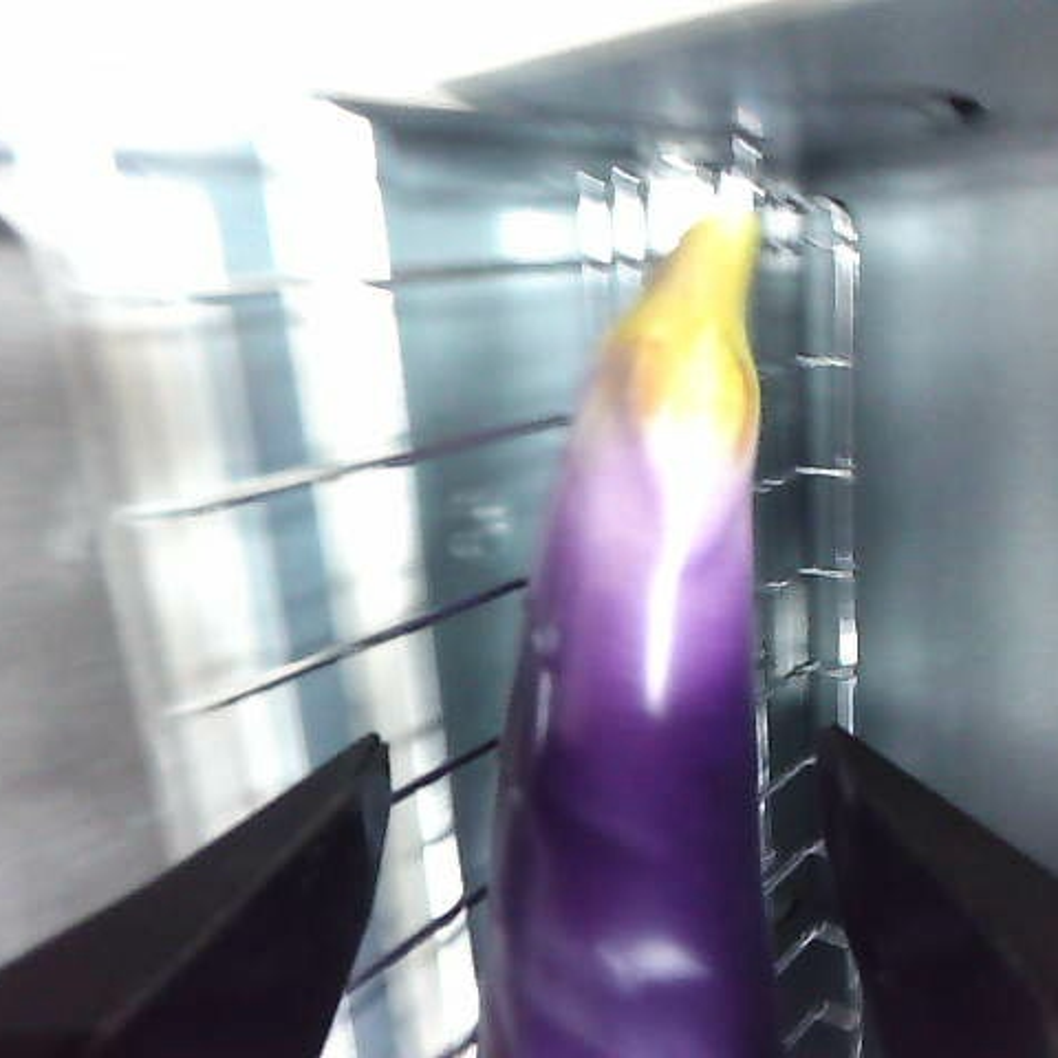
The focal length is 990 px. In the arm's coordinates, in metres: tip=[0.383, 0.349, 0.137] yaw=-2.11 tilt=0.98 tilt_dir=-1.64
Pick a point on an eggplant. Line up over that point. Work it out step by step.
Eggplant: pixel (651, 728)
Where the gripper would land: (169, 686)
Offset right in the picture ≈ -0.019 m, ignoring height (the point only appears right of the landing spot because of the viewpoint)
Offset up in the picture ≈ 0.010 m, ignoring height (the point only appears below the landing spot because of the viewpoint)
Picture right, in the arm's axes = (cos(yaw), sin(yaw)) = (cos(-2.11), sin(-2.11)) = (-0.513, -0.858)
Picture up, in the arm's axes = (-sin(yaw), cos(yaw)) = (0.858, -0.513)
Move = offset right * picture right + offset up * picture up = -0.019 * (-0.513, -0.858) + 0.010 * (0.858, -0.513) = (0.018, 0.011) m
New position = tip + move = (0.383, 0.349) + (0.018, 0.011) = (0.401, 0.360) m
Length of the move = sqrt(0.018^2 + 0.011^2) = 0.021 m
Lined up before the move (within 0.02 m)? 0.021 >= 0.02, so no
